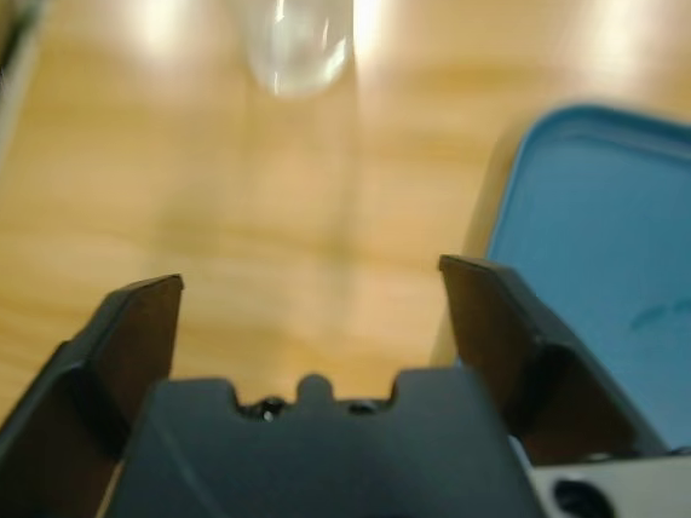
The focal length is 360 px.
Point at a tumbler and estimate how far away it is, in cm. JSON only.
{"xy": [298, 41], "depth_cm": 22.4}
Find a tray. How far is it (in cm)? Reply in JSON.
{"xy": [593, 265], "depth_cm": 17.8}
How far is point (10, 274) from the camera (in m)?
0.24
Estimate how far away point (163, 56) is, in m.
0.24
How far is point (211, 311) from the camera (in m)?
0.21
